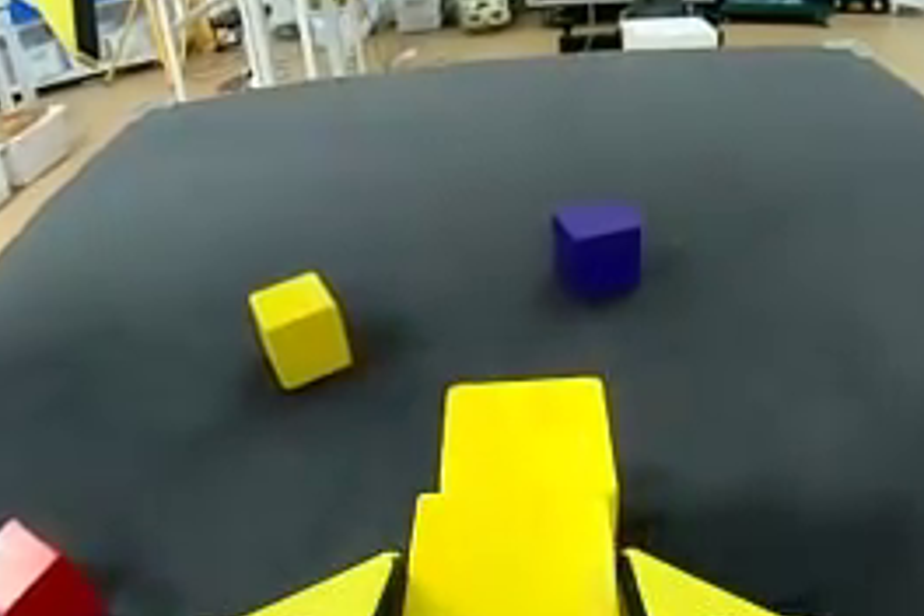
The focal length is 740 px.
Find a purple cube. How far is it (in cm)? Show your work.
Pixel: (596, 246)
Edge pixels: (554, 253), (642, 253)
Size in the image = 642 - 554 = 88 px
Real size ≈ 3.8 cm
Depth = focal length · real size / size in the image = 740 · 3.8 / 88 = 32.0 cm
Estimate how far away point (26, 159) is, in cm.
256.8
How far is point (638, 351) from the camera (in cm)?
28.8
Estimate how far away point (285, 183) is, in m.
0.444
